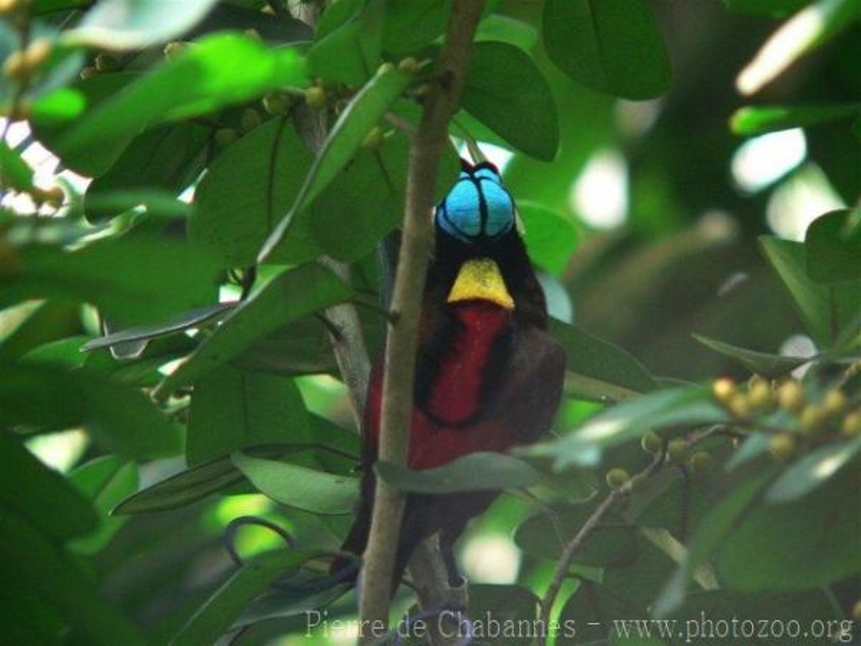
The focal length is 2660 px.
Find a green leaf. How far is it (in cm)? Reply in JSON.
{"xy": [178, 96], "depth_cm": 72.4}
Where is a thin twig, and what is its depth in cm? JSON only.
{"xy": [587, 533], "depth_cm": 90.1}
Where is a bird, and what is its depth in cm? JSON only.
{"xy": [468, 366], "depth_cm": 100.3}
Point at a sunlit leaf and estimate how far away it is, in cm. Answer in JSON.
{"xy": [342, 145], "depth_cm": 79.5}
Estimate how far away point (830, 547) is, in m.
0.794
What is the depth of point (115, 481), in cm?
109.0
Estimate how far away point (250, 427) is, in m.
1.025
